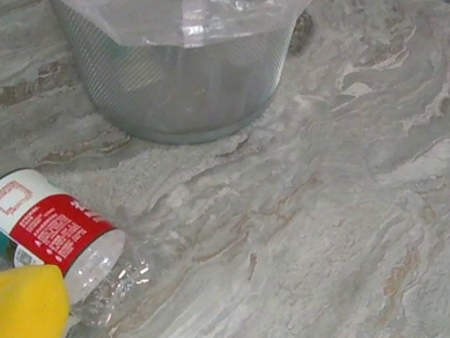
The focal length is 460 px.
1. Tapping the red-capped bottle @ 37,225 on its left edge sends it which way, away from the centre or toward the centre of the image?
toward the centre
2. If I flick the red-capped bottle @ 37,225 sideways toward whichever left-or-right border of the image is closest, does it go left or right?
left
